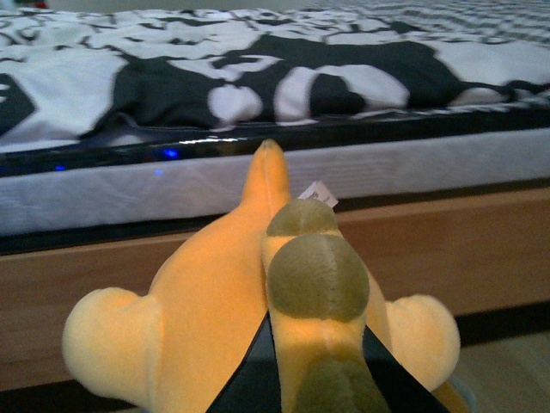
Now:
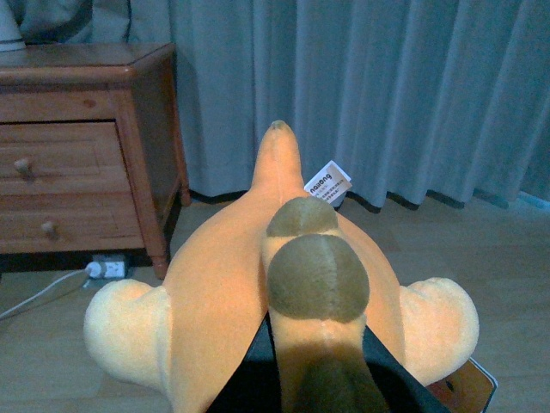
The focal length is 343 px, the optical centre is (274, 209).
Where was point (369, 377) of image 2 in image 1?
on the gripper
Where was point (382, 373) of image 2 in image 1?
on the gripper
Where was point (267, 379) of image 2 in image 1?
on the gripper
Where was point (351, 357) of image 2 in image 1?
on the gripper
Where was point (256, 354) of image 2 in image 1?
on the gripper
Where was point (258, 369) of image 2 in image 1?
on the gripper
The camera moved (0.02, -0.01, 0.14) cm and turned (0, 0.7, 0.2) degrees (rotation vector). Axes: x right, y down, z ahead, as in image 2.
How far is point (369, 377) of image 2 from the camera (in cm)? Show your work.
In image 1: it moves with the camera, so can't triangulate
Depth ≈ 6.5 cm
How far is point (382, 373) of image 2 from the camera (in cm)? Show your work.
In image 1: it moves with the camera, so can't triangulate
Depth ≈ 6.8 cm
